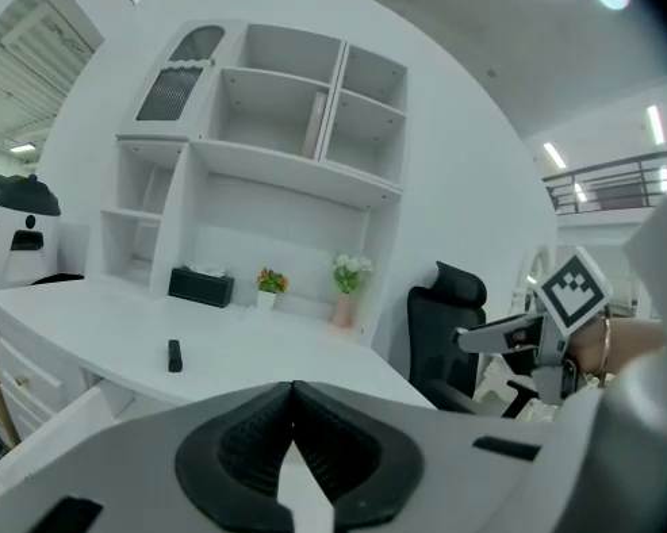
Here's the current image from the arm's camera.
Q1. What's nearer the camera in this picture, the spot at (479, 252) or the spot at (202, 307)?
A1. spot at (202, 307)

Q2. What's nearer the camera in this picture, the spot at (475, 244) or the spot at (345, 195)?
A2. spot at (345, 195)

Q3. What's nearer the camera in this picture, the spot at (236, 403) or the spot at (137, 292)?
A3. spot at (236, 403)

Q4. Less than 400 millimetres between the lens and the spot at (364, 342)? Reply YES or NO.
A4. NO.

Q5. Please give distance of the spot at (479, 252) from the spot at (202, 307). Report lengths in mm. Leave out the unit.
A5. 1391

